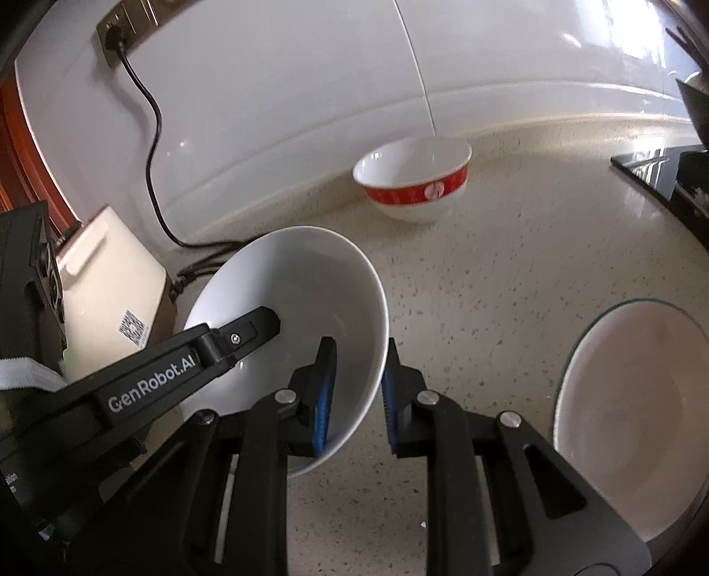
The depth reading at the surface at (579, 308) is 5 in.
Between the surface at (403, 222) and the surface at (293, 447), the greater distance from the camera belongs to the surface at (403, 222).
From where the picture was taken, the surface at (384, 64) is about 9 in away.
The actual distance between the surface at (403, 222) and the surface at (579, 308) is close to 7 in.
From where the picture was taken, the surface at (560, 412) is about 4 in away.
